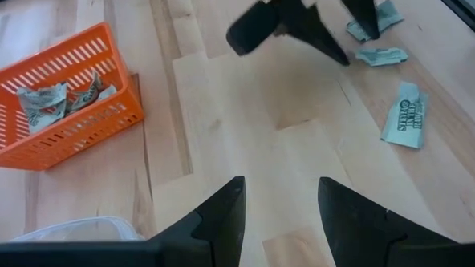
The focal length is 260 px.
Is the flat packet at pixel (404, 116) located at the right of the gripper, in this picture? Yes
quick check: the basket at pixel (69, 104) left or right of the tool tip From what I can see, left.
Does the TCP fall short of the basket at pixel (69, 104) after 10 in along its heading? No
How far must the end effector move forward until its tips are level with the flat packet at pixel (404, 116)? 13.3 cm.
